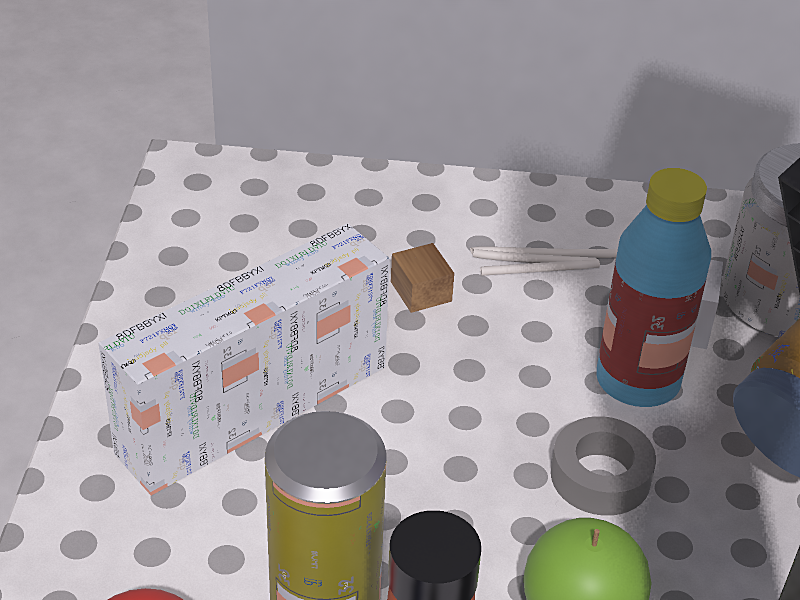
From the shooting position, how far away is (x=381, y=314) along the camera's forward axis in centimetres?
83.2

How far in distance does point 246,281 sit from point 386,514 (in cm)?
14.5

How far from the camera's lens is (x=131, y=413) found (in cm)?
75.4

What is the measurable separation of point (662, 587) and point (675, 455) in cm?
9.3

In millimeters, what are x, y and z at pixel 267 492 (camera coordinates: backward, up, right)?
(-643, -84, -58)

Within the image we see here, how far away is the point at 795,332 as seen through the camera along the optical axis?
75.0cm

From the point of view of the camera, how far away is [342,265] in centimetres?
80.0

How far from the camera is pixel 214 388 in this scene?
770 millimetres

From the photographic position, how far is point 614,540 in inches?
27.73

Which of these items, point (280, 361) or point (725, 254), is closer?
point (280, 361)

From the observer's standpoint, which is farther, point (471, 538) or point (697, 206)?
point (697, 206)

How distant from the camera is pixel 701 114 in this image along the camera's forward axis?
4.120 feet

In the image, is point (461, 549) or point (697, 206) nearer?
point (461, 549)

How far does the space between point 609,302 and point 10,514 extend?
34.7 centimetres

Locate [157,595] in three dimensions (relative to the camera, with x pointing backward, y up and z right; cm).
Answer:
(-67.0, -13.5, -11.1)

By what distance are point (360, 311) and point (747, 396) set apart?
0.706ft

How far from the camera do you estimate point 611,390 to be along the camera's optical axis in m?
0.851
